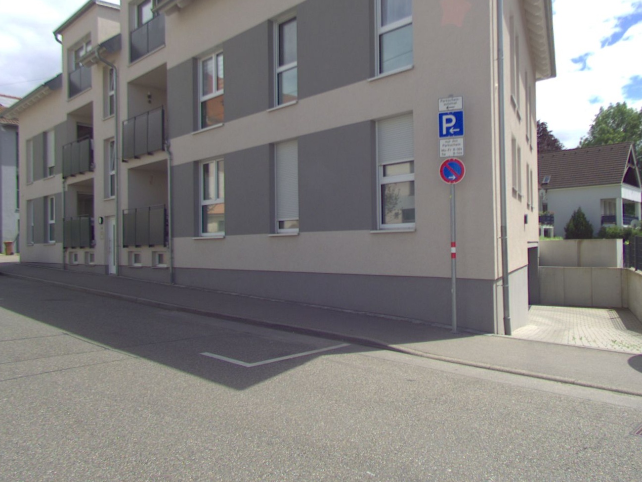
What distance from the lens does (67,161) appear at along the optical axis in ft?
69.1

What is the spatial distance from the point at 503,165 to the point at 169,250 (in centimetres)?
997

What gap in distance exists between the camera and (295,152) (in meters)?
11.4

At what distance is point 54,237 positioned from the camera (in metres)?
22.7

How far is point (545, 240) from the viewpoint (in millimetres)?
19434

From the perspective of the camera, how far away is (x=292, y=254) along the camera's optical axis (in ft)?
36.7

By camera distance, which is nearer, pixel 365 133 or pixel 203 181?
pixel 365 133

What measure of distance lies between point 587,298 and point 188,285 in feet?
46.8

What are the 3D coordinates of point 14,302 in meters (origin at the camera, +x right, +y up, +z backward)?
(-7.64, -1.49, -12.84)

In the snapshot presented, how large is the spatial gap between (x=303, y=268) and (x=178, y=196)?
226 inches

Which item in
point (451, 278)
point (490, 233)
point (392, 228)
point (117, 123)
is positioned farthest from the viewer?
point (117, 123)

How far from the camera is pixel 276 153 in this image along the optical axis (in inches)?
466

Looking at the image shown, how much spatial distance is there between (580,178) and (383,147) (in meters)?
47.0

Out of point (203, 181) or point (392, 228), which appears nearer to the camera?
point (392, 228)

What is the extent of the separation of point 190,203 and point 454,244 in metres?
8.77

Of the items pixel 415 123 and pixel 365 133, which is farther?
pixel 365 133

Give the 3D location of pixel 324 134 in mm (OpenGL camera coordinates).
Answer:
(97, 2190, -10466)

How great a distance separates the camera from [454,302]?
27.2ft

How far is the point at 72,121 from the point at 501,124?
1926 centimetres

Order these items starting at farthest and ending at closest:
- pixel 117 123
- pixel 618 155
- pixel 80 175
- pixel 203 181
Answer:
1. pixel 618 155
2. pixel 80 175
3. pixel 117 123
4. pixel 203 181

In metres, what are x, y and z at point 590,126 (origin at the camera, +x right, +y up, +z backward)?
(36.42, 14.95, -64.40)

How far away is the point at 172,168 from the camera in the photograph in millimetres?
15015

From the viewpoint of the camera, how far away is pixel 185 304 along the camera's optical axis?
1164 centimetres
